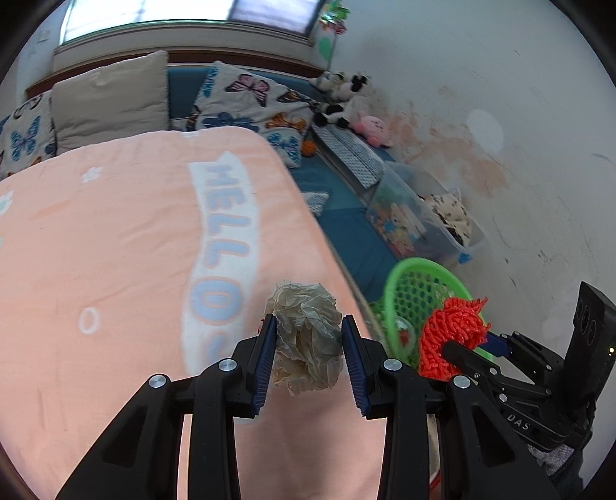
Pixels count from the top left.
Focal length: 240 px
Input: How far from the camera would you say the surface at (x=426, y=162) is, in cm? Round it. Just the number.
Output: 91
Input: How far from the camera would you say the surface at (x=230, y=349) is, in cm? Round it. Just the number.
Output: 20
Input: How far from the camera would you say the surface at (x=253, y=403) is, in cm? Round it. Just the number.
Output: 6
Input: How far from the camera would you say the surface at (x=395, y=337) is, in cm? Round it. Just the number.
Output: 25
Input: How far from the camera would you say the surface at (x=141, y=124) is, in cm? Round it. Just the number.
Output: 67
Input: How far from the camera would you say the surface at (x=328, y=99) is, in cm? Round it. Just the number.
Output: 109
